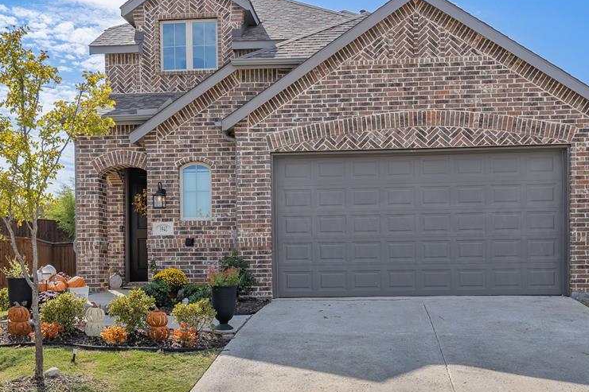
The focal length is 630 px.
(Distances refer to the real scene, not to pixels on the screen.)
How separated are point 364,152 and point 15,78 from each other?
627 centimetres

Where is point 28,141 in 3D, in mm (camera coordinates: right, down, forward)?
(-2944, -611, 7071)

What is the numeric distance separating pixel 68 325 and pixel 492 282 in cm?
718

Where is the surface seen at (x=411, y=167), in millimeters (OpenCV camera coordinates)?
(2159, -528, 11512)

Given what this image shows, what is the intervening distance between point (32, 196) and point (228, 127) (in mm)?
5088

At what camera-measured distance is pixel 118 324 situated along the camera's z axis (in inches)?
350

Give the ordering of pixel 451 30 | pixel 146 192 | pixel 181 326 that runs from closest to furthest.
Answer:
pixel 181 326, pixel 451 30, pixel 146 192

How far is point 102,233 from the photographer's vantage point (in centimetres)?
1419

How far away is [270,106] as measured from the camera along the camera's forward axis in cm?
1165

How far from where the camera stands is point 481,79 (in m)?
11.3

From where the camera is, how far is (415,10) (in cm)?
1138

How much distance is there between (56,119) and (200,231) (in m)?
5.91

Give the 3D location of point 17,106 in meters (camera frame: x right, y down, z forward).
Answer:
(-3.08, -1.00, 7.10)

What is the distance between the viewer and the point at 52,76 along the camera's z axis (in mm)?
7261

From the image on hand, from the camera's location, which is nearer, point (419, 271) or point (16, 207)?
point (16, 207)

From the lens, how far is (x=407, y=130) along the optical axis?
37.3 ft

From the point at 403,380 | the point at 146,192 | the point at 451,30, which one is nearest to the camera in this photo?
the point at 403,380

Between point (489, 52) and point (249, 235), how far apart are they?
18.1ft

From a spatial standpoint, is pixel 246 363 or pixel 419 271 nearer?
pixel 246 363

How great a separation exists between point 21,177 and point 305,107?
225 inches

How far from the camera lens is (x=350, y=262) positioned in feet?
38.2

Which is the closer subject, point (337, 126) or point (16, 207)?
point (16, 207)

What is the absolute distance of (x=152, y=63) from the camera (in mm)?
15281
